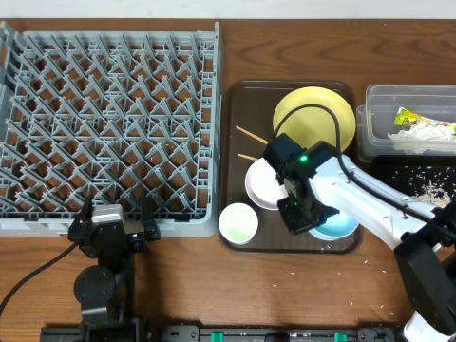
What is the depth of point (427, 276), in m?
0.450
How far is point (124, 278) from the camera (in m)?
0.673
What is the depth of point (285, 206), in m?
0.797
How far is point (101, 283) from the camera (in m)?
0.593
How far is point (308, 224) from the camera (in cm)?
77.9
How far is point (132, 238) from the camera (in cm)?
69.2
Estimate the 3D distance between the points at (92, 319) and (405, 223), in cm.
41.7
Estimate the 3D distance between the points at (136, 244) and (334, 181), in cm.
34.0
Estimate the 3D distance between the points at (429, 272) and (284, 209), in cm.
36.7
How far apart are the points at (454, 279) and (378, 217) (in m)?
0.104
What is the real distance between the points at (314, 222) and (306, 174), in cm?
19.6
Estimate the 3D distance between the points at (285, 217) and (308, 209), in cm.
6.7
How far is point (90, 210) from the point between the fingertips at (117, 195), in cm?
5.1
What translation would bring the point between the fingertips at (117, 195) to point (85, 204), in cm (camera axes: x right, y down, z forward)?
-4.5, 1.4, -2.7
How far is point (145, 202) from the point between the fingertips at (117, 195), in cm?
6.1
